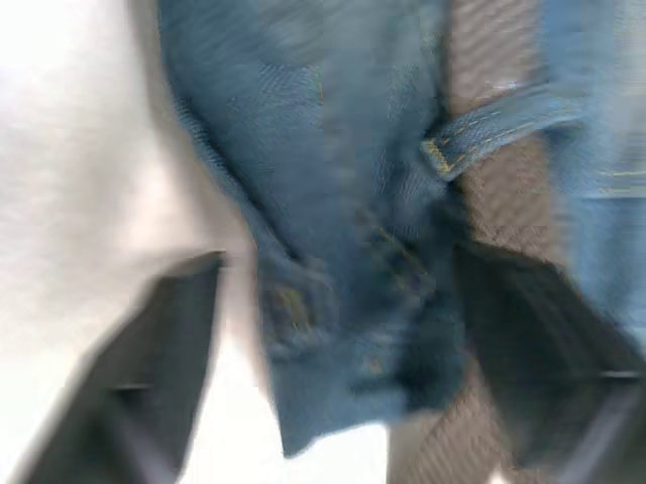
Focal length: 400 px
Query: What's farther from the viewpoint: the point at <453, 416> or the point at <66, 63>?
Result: the point at <453, 416>
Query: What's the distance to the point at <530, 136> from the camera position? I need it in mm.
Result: about 105 mm
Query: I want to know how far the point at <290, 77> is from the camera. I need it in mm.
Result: about 96 mm
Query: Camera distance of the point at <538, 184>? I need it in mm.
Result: about 104 mm
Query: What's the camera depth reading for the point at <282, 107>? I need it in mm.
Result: about 97 mm
